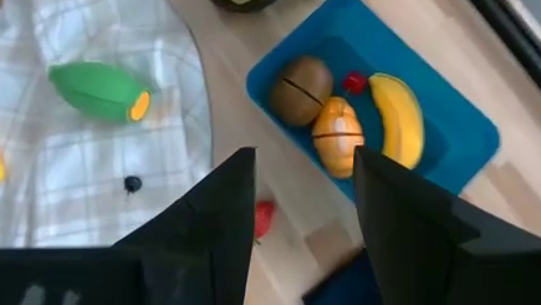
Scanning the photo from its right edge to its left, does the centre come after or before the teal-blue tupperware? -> after
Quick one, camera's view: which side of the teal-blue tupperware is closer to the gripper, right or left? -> left
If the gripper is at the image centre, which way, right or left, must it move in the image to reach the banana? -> right
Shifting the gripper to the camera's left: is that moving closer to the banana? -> no
